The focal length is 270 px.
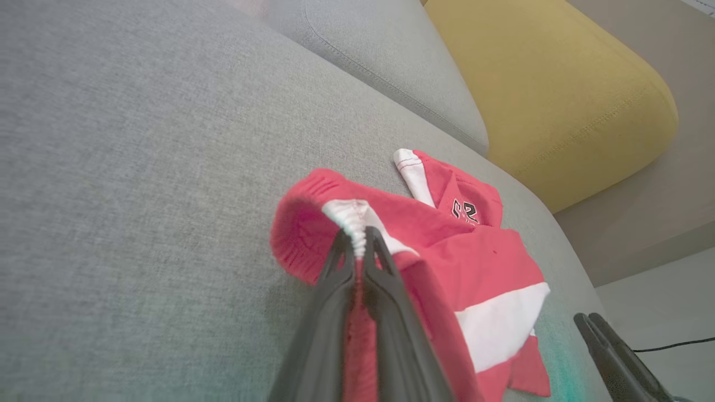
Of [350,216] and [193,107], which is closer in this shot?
[350,216]

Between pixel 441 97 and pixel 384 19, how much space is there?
0.22 m

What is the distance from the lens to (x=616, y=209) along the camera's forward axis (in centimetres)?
71.8

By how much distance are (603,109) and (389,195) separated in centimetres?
66.6

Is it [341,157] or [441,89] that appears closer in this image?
[341,157]

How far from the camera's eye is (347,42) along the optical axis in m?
0.47

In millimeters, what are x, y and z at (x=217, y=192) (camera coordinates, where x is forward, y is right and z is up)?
(144, -74, 11)

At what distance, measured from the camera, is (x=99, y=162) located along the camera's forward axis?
0.12 m

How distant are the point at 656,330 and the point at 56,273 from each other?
4.045 feet

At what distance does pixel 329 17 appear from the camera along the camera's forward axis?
0.47 m

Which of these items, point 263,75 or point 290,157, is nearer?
point 290,157

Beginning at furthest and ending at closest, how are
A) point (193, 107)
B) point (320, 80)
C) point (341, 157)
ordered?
point (320, 80) > point (341, 157) > point (193, 107)

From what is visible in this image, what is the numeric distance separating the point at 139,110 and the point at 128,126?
0.01 m

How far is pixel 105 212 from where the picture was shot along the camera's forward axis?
111 mm

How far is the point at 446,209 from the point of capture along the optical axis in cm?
23.9

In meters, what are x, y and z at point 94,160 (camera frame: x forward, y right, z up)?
(0.118, -0.118, 0.024)

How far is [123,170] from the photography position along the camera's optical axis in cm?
12.3

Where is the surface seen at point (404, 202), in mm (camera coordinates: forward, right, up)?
(190, 32, 7)

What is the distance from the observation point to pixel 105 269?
103 millimetres

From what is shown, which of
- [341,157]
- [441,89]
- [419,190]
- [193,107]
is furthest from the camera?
[441,89]

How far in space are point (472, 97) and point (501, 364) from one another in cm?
77.4

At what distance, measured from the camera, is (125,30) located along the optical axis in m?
0.16

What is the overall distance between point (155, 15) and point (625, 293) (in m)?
1.25
